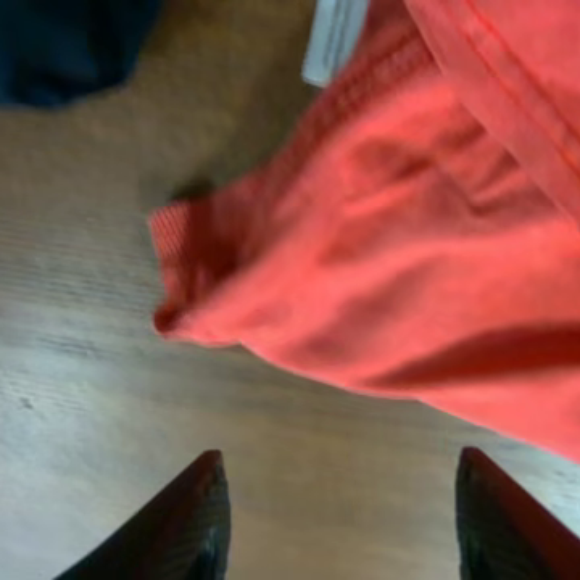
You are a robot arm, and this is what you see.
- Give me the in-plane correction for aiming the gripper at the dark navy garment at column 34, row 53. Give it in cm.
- 6.1 centimetres to the left, 6.9 centimetres up.
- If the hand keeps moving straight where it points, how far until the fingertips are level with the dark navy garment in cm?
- 4.2 centimetres.
